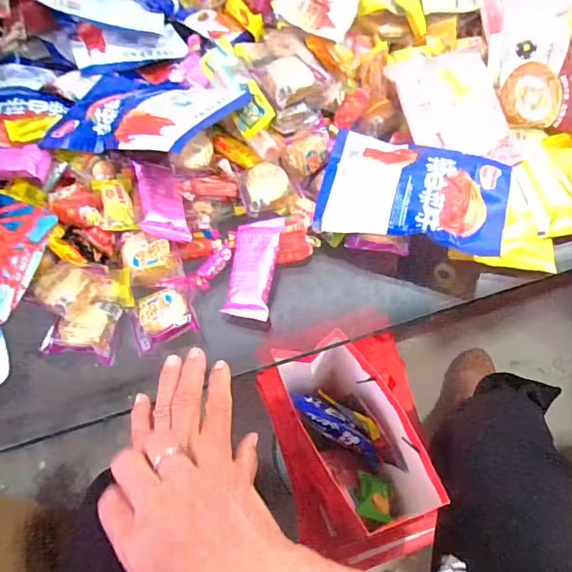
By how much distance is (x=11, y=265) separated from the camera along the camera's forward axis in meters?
0.421

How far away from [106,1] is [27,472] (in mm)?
803

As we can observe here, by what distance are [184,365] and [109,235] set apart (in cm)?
14.9

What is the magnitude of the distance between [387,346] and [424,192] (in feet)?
1.116

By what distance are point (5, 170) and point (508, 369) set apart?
0.881 m

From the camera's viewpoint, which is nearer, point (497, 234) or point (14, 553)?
point (497, 234)

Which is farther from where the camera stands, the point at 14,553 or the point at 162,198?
the point at 14,553

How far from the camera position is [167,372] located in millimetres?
388

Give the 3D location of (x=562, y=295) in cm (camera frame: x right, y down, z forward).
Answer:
(60.4, 2.2, 96.3)

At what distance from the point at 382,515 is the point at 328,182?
0.374 m

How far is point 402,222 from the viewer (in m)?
0.433

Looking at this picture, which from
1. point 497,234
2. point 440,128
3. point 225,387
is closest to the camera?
point 225,387

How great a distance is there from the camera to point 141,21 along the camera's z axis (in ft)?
1.861

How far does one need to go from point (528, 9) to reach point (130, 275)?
485mm

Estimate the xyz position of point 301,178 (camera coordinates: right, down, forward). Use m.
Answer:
(0.019, -0.103, 0.485)

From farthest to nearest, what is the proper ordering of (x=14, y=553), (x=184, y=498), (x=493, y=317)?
(x=493, y=317) → (x=14, y=553) → (x=184, y=498)

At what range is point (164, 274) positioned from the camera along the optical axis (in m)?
0.441

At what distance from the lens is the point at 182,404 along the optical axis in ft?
1.185

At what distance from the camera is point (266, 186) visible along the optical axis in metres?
0.467

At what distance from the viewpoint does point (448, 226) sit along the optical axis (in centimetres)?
42.4

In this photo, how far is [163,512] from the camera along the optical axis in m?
0.256

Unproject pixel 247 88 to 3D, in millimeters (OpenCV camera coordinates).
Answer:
(-31, -179, 473)

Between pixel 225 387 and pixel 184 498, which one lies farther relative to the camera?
pixel 225 387
